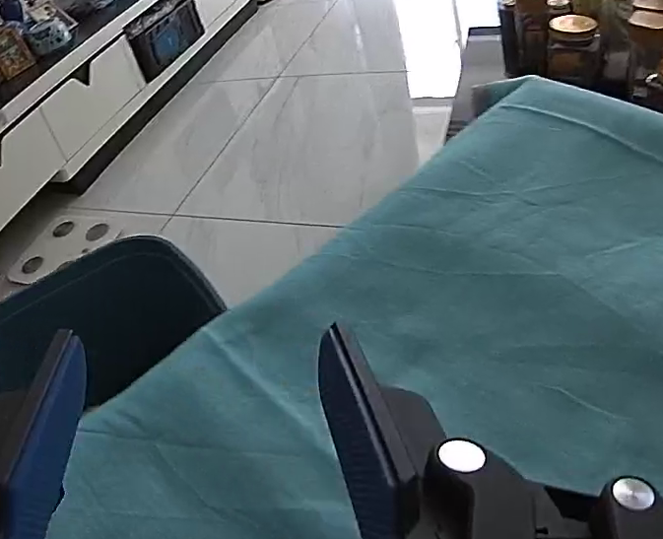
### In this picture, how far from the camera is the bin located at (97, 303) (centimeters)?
Along the camera's viewing axis, the bin located at (97, 303) is 46.0 centimeters out.

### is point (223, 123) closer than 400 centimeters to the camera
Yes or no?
yes

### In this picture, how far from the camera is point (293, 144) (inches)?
Point (293, 144) has a depth from the camera of 71.0 inches.

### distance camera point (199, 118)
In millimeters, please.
The range from the camera to point (199, 118) is 2048 millimeters.

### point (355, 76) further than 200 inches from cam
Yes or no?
no

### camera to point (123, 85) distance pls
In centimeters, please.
The z-distance from the camera to point (123, 85) is 194.9 centimeters.

